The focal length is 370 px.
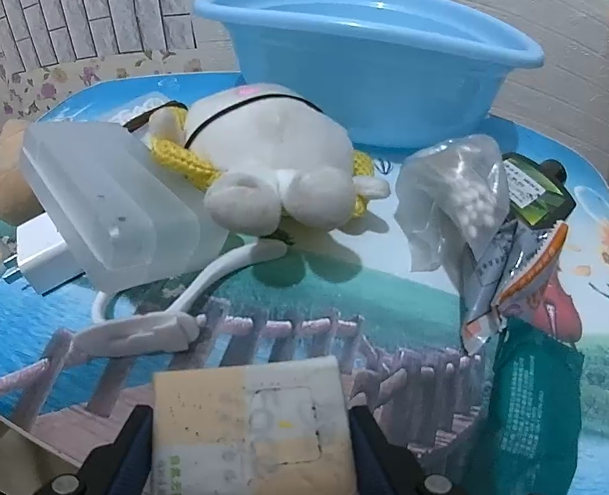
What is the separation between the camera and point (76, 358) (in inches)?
5.16

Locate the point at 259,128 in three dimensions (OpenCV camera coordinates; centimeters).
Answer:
(-1.6, -4.8, 14.3)

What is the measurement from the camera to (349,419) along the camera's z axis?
4.06 inches

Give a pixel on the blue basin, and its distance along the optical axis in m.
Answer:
[364, 64], 0.178 m

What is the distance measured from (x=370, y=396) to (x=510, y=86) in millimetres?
792

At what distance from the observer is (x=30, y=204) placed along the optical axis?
16.8 cm

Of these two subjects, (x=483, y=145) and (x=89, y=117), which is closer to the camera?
(x=483, y=145)

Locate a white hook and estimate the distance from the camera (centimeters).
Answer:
[159, 330], 12.4 centimeters

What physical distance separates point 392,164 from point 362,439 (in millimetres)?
180

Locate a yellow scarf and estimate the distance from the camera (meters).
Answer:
[183, 163], 0.144 meters

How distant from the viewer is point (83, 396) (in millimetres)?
120

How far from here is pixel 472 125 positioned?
236mm

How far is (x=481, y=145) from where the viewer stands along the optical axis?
0.452 feet

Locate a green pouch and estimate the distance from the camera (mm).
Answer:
(539, 415), 114 mm

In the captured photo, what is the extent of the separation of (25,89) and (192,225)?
1.190 meters

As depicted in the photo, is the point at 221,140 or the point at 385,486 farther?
the point at 221,140

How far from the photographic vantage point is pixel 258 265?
16.9 cm

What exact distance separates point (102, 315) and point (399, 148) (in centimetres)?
20.7

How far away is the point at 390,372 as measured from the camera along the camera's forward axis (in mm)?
135

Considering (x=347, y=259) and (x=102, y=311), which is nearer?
(x=102, y=311)

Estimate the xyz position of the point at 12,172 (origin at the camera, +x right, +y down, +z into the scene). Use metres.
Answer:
(-0.160, -0.052, 0.160)
